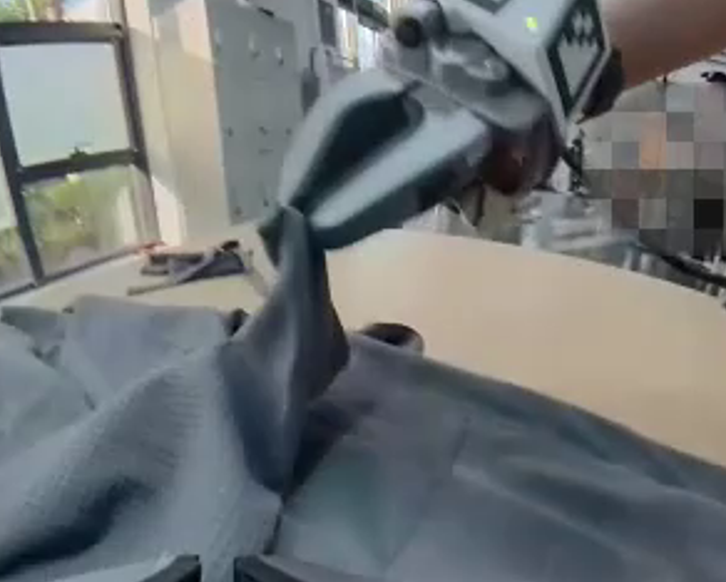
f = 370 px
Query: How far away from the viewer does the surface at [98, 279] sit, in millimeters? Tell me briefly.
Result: The surface at [98, 279] appears at a camera distance of 520 millimeters.
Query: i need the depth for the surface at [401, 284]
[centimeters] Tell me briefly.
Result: The depth of the surface at [401, 284] is 53 centimeters.
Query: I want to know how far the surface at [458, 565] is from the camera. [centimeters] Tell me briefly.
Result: From the viewpoint of this photo, the surface at [458, 565] is 15 centimeters away.
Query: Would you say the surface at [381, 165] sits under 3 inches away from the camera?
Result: no
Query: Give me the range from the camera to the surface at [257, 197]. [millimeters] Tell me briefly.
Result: The range from the camera to the surface at [257, 197] is 2270 millimeters.
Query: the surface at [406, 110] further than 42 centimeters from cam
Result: no
